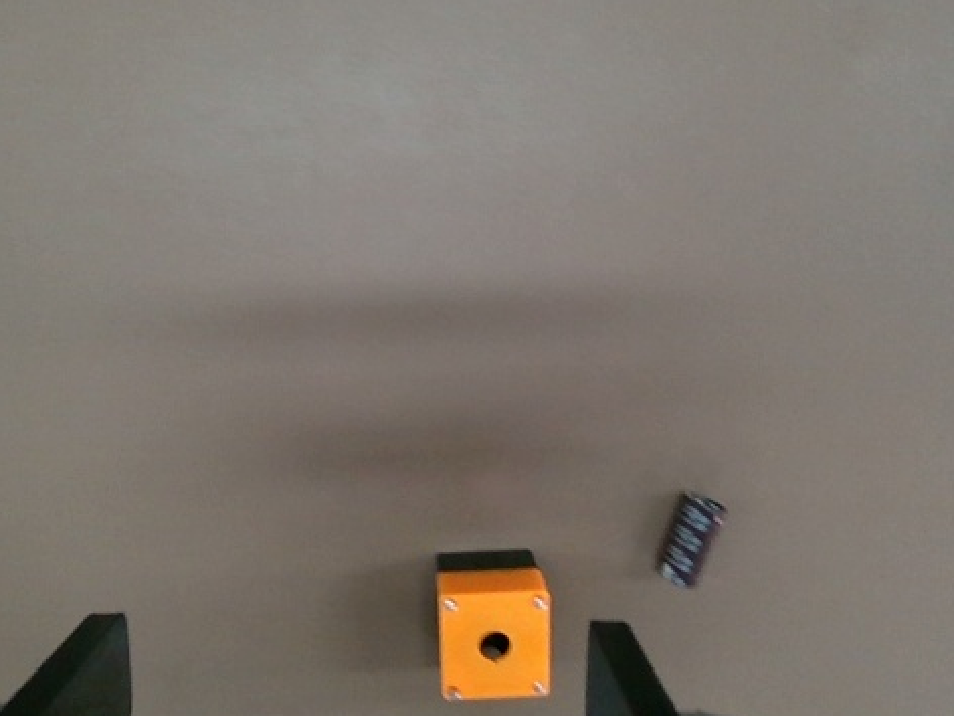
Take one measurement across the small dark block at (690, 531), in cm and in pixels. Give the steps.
True size ≈ 6.5 cm
Edges: (671, 580), (705, 496)
Size in pixels = √((705 − 671)² + (580 − 496)²) = 91 px
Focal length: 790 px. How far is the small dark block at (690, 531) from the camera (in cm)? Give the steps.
Distance = focal length × true size ÷ size in pixels = 790 × 6.5 ÷ 91 = 56.4 cm
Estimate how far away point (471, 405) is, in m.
0.548
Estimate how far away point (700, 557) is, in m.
0.545
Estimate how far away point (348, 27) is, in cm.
49.5
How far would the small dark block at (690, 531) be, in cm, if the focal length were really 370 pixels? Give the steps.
Distance = focal length × true size ÷ size in pixels = 370 × 6.5 ÷ 91 = 26.4 cm
